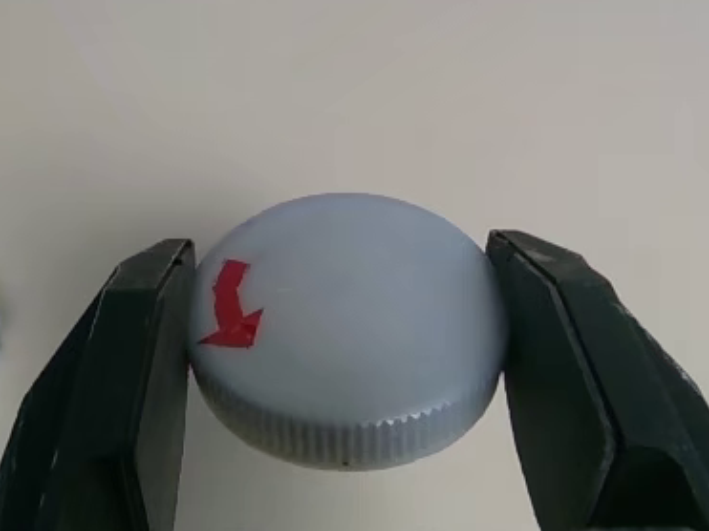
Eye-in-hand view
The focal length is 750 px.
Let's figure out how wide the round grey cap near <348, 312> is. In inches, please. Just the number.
1.8
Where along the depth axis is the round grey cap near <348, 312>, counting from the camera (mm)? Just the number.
110
